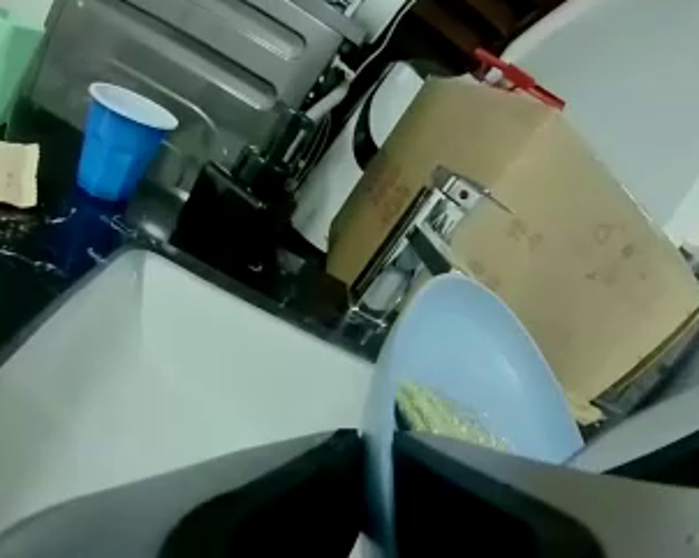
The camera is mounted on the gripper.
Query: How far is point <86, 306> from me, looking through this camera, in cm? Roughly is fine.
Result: The camera is 20 centimeters from point <86, 306>.
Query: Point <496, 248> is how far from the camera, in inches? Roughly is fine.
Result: 16 inches from the camera.
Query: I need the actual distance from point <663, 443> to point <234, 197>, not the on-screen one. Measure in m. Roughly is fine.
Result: The distance is about 0.29 meters.
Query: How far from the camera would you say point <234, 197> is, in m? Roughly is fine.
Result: Roughly 0.26 meters.
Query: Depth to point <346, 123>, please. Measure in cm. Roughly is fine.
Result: Somewhere near 130 centimeters.
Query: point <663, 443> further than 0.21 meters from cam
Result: no
